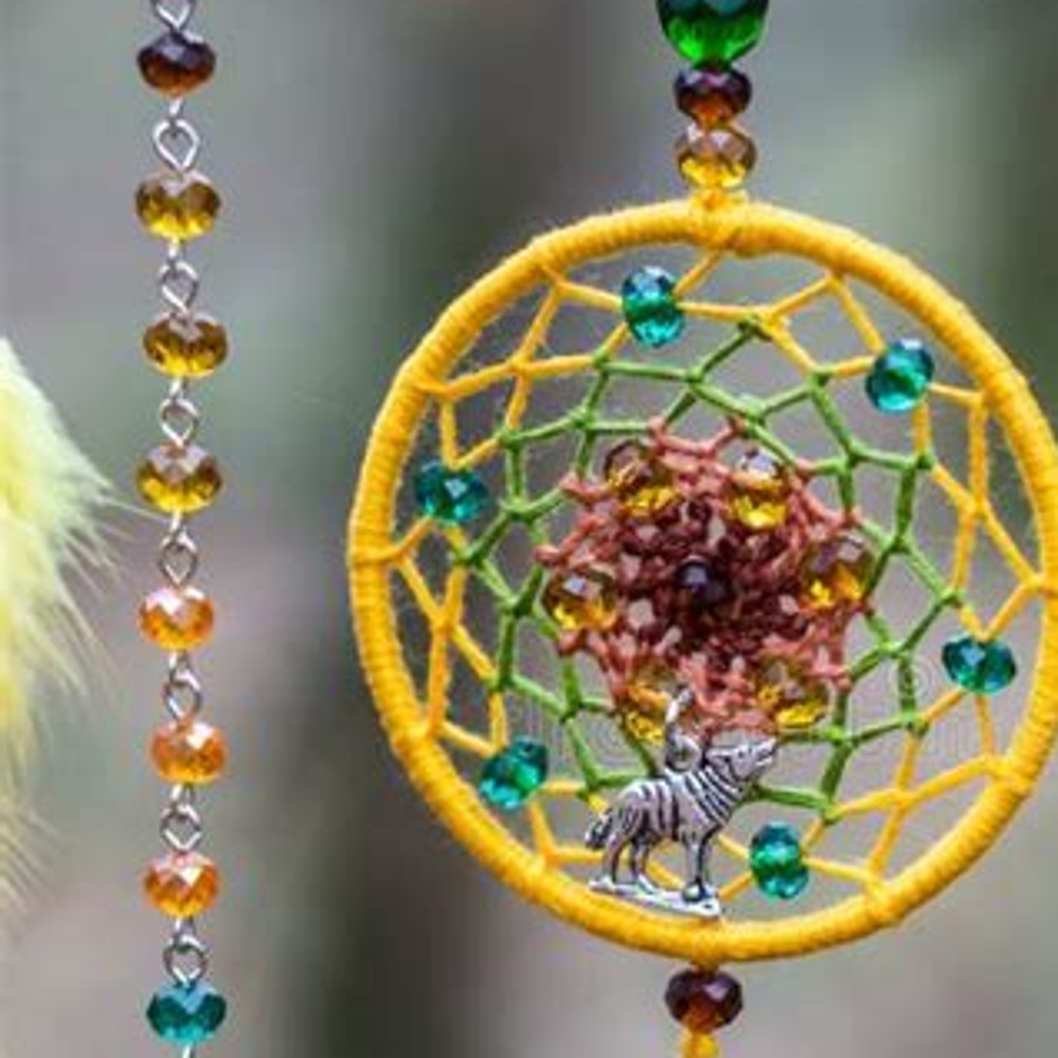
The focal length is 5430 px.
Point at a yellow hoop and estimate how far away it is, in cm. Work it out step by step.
Pixel: (1003, 407)
Endpoints: (550, 234), (889, 926)
Apparent size = √((889 − 550)² + (926 − 234)²) = 771 px
Physical size ≈ 7.2 cm
Distance = focal length × physical size ÷ apparent size = 5430 × 7.2 ÷ 771 = 50.7 cm
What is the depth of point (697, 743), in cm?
51.0
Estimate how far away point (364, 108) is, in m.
0.68
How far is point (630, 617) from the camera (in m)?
0.52
